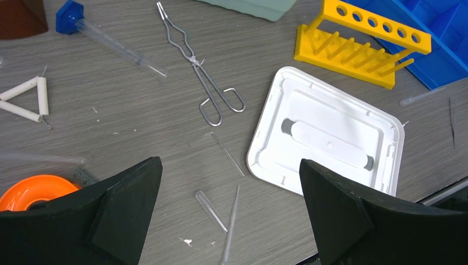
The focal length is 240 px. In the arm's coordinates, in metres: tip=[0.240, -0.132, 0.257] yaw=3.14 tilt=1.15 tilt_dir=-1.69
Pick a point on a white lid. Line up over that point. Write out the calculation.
White lid: at (338, 132)
Where the gripper would land: (194, 184)
Error right in the image ≈ 0.272 m
Error up in the image ≈ 0.098 m
Image right, in the arm's axes = (cos(yaw), sin(yaw)) = (cos(3.14), sin(3.14)) = (-1.000, 0.002)
Image up, in the arm's axes = (-sin(yaw), cos(yaw)) = (-0.002, -1.000)
Move = error right × image right + error up × image up = 0.272 × (-1.000, 0.002) + 0.098 × (-0.002, -1.000) = (-0.272, -0.097) m
Target = tip + move = (0.240, -0.132) + (-0.272, -0.097) = (-0.032, -0.229) m
Length of the move = √((-0.272)² + (-0.097)²) = 0.289 m
Lined up already (within 0.02 m)? 0.289 ≥ 0.02, so no
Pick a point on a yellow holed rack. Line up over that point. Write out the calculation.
Yellow holed rack: at (348, 57)
Where the gripper would land: (194, 184)
Error right in the image ≈ 0.290 m
Error up in the image ≈ 0.245 m
Image right, in the arm's axes = (cos(yaw), sin(yaw)) = (cos(3.14), sin(3.14)) = (-1.000, 0.002)
Image up, in the arm's axes = (-sin(yaw), cos(yaw)) = (-0.002, -1.000)
Move = error right × image right + error up × image up = 0.290 × (-1.000, 0.002) + 0.245 × (-0.002, -1.000) = (-0.290, -0.244) m
Target = tip + move = (0.240, -0.132) + (-0.290, -0.244) = (-0.050, -0.376) m
Length of the move = √((-0.290)² + (-0.244)²) = 0.379 m
Lined up already (within 0.02 m)? 0.379 ≥ 0.02, so no
